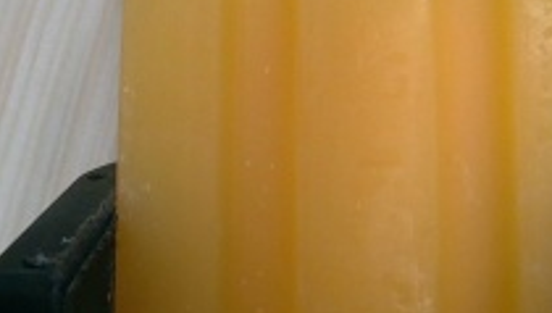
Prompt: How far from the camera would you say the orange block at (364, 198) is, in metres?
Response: 0.073 metres

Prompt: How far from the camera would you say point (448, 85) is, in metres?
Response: 0.075 metres

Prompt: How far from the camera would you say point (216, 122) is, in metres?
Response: 0.078 metres

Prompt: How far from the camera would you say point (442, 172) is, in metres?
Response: 0.074 metres

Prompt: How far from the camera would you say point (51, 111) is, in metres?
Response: 0.207 metres

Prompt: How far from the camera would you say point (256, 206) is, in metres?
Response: 0.076 metres

